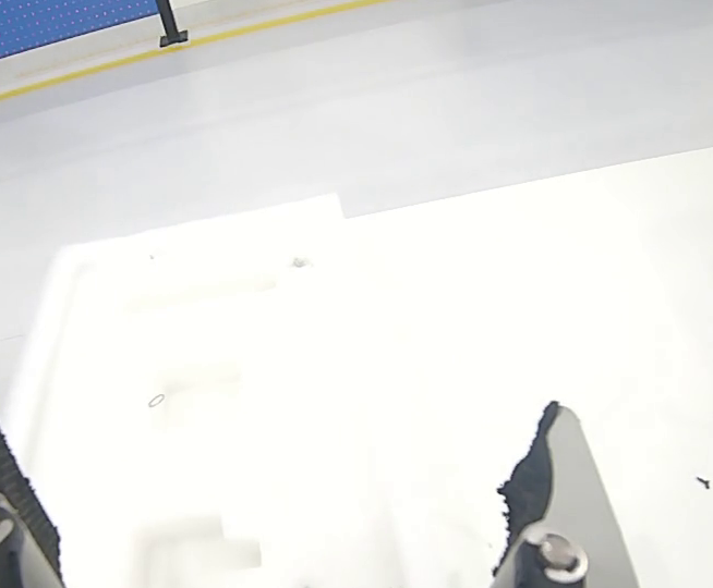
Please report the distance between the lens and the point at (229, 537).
0.197 meters
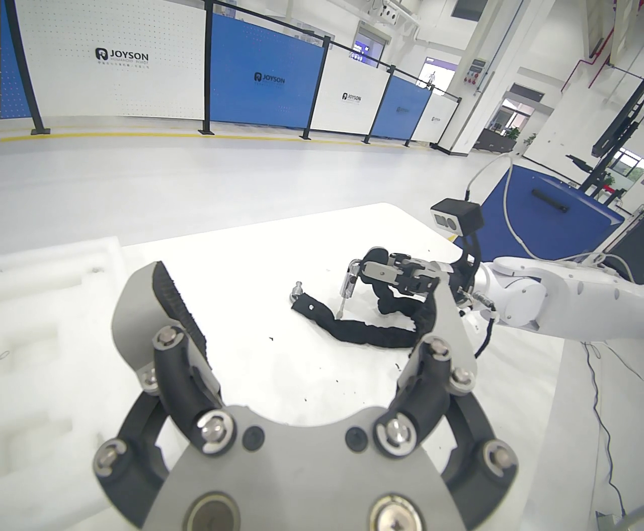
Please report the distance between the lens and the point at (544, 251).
0.872 meters
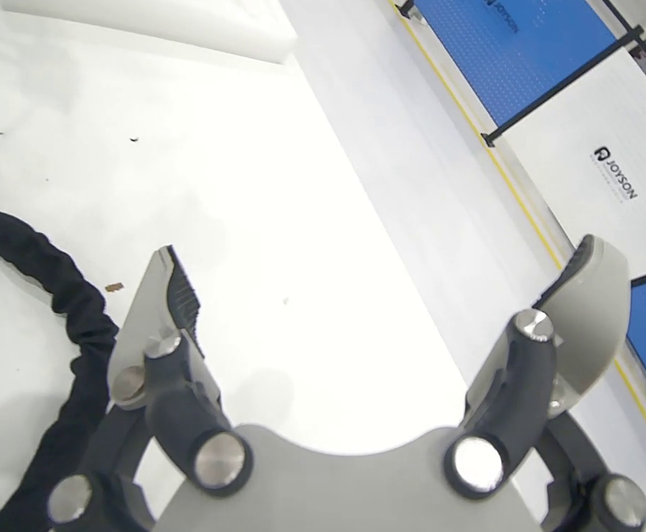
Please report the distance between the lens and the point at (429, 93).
2.306 meters
